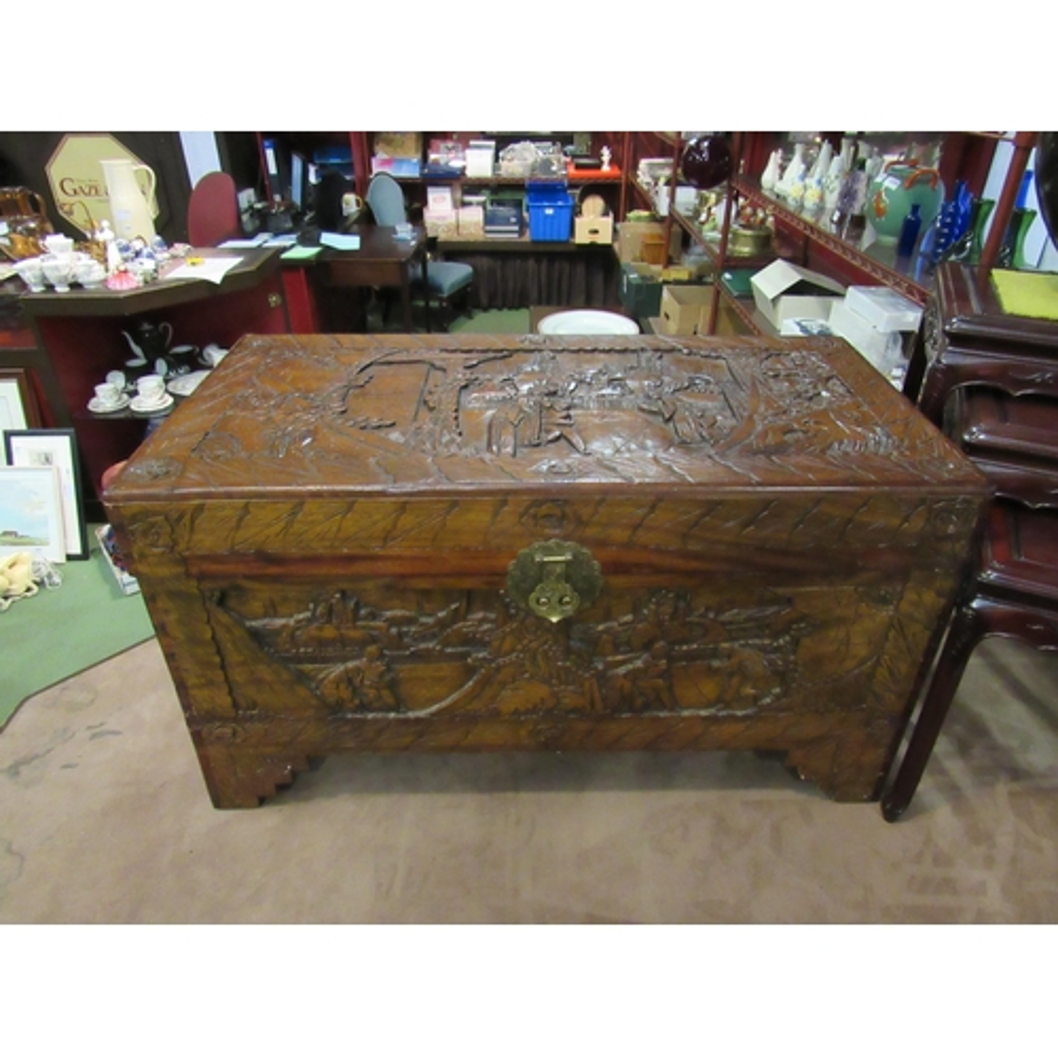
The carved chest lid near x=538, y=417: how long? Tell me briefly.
1.008 metres end to end.
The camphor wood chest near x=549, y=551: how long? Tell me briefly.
1.047 metres end to end.
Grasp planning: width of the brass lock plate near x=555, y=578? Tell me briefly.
Probably around 0.111 metres.
